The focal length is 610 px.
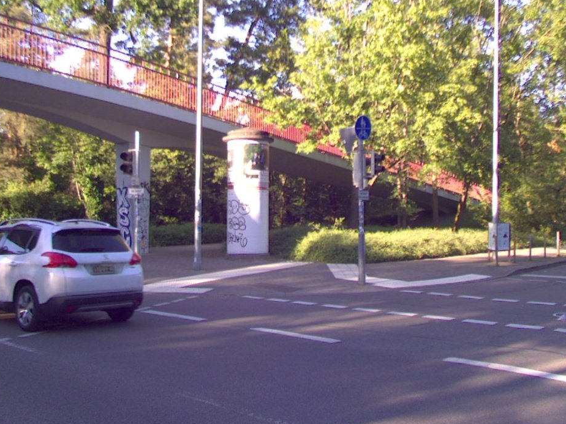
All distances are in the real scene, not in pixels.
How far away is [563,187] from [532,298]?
2501 centimetres

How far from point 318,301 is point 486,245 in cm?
1475

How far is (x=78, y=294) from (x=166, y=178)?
80.7 ft

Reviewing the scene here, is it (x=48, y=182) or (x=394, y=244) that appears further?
(x=48, y=182)

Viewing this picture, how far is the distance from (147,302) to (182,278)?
672 mm

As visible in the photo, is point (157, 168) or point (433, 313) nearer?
point (433, 313)

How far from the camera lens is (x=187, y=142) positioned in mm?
23177

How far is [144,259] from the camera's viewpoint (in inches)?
296

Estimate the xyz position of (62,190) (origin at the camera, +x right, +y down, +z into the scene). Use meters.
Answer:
(-13.39, -1.27, 36.48)

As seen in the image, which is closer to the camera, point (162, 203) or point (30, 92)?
point (30, 92)

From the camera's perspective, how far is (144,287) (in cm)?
742

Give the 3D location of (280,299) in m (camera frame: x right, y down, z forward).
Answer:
(-0.07, 1.80, 12.89)

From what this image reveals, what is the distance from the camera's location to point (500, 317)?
1028 centimetres

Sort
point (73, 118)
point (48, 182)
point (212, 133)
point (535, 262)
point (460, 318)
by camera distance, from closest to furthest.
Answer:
point (460, 318), point (73, 118), point (535, 262), point (212, 133), point (48, 182)

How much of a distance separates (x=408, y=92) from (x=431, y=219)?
19.8 meters

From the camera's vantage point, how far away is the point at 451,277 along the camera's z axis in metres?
16.7

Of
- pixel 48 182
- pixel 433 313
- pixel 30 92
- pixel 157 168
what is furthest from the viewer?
pixel 48 182

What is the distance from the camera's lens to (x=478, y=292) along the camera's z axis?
45.0ft

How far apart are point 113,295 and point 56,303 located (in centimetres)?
103

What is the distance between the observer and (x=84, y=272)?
733 cm

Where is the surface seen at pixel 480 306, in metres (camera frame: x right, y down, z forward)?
(3.73, 1.74, 11.77)

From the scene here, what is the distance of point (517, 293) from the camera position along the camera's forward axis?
44.0 ft

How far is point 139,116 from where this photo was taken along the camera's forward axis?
20.2 m
